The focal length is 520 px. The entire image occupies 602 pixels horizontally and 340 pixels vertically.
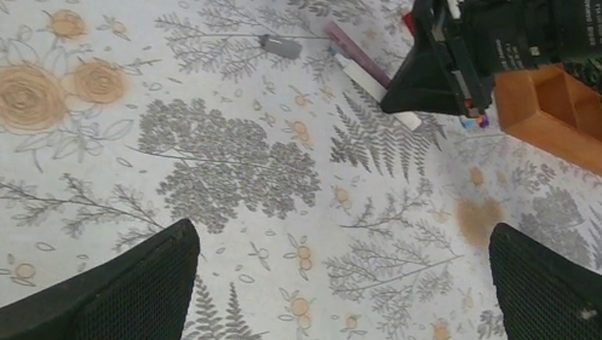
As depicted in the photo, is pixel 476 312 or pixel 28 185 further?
pixel 476 312

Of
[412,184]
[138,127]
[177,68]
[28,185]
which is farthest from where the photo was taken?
[412,184]

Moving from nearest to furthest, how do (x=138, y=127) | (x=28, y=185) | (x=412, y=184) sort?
(x=28, y=185)
(x=138, y=127)
(x=412, y=184)

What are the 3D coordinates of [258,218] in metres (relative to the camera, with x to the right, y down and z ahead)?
(-0.026, 0.031, 0.344)

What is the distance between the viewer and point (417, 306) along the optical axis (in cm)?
39.5

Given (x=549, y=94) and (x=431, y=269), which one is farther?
(x=549, y=94)

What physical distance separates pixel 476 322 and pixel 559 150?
0.29 m

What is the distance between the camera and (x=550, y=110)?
614mm

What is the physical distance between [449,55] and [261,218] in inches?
6.91

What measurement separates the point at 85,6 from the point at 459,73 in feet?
0.82

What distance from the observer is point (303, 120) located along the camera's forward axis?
1.305 feet

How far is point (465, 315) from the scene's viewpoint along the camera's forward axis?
42.3 centimetres

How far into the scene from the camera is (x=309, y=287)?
347 millimetres

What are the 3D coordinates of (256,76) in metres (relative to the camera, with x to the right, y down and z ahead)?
(-0.032, -0.068, 0.387)

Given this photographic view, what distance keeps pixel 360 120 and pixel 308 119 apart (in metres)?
0.06

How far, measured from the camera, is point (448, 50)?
0.36m

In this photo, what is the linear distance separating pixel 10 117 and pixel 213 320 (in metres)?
0.15

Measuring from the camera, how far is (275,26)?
0.42 m

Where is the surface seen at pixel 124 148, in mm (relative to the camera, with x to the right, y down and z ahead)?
(-100, -13, 309)

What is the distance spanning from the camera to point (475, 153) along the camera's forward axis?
0.52 metres

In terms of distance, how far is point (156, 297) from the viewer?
0.395ft

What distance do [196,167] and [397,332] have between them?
0.608 ft

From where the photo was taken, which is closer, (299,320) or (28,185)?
(28,185)
